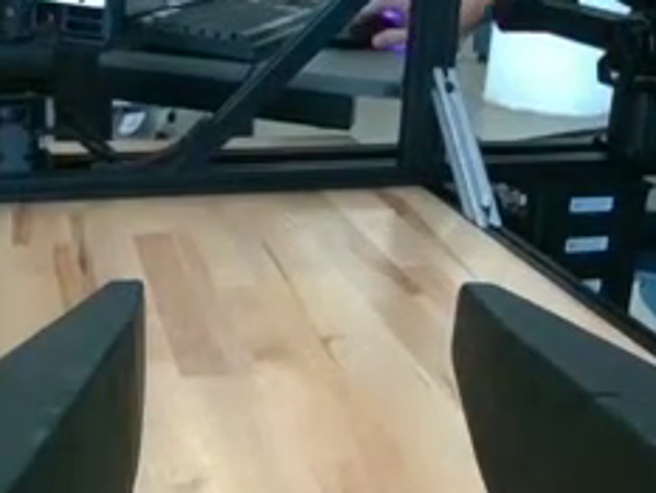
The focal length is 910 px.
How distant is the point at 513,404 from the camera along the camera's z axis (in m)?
0.094

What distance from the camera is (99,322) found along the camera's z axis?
91mm

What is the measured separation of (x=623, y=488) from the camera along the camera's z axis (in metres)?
0.076

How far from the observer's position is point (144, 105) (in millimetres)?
750

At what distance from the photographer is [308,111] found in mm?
797

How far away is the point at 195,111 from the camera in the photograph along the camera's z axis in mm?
756

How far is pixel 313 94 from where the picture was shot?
0.789 metres

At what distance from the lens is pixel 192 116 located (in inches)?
29.74

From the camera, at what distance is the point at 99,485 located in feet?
0.271
